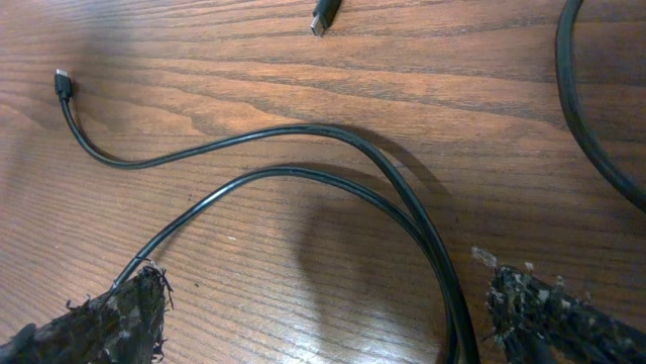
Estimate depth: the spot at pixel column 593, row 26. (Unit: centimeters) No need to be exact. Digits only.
12

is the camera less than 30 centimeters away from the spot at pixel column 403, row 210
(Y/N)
Y

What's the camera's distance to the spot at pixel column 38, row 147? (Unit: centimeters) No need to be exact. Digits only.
26

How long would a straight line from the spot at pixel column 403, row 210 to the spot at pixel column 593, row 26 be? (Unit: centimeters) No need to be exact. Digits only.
10

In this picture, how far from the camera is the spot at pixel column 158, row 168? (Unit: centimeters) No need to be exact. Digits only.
19

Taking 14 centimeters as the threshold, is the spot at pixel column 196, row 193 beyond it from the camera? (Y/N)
Y

